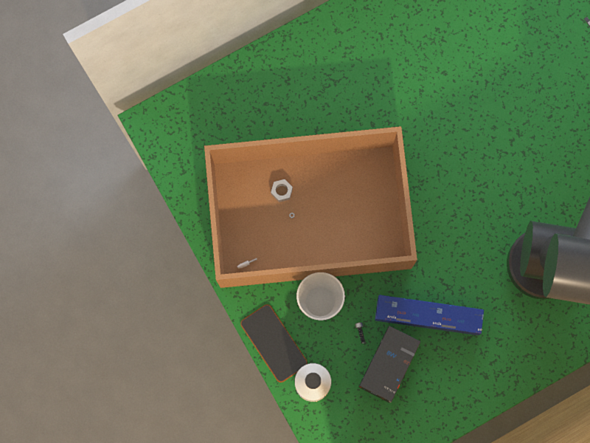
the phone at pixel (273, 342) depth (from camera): 2.3 m
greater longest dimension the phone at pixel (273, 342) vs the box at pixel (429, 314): the box
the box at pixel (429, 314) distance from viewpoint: 2.2 m
